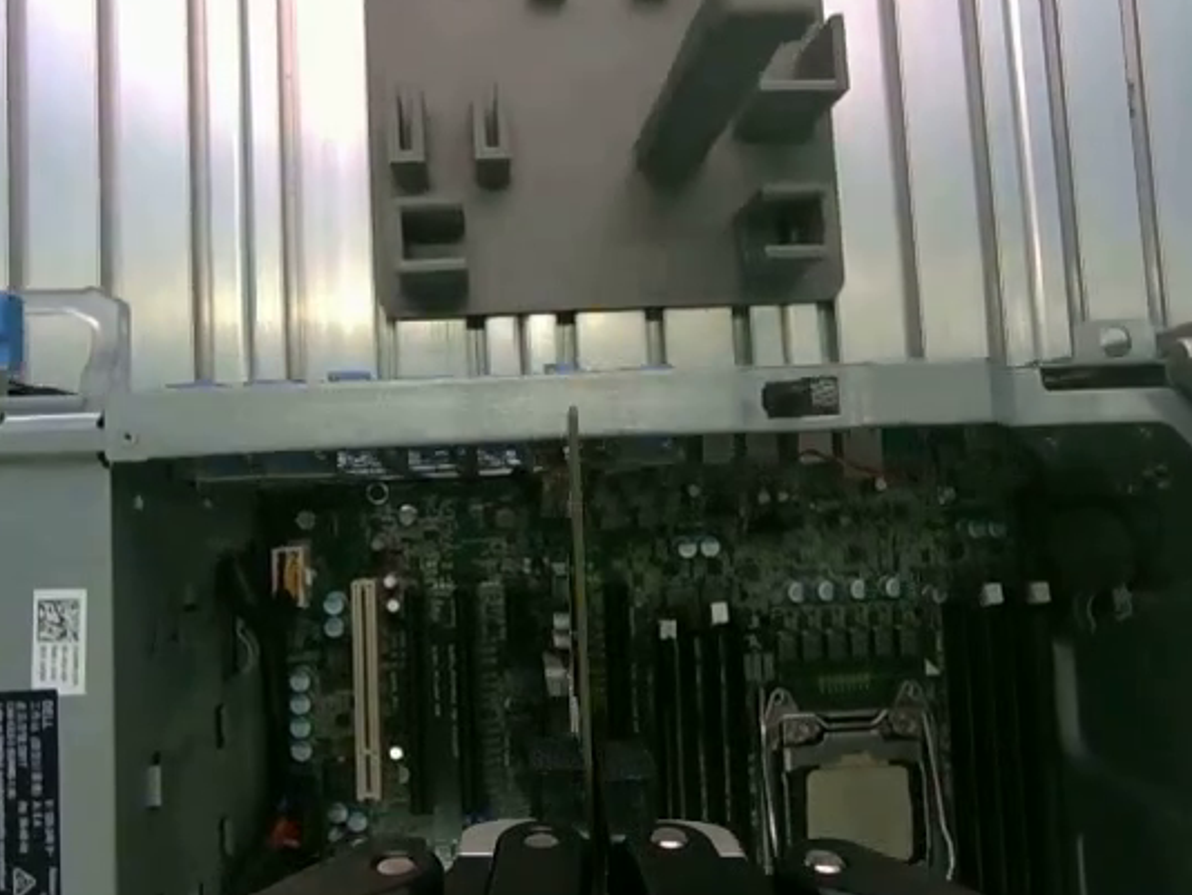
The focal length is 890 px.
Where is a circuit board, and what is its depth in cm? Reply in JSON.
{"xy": [773, 574], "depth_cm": 37.0}
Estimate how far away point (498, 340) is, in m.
0.39
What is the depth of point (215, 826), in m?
0.29
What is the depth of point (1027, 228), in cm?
40.6
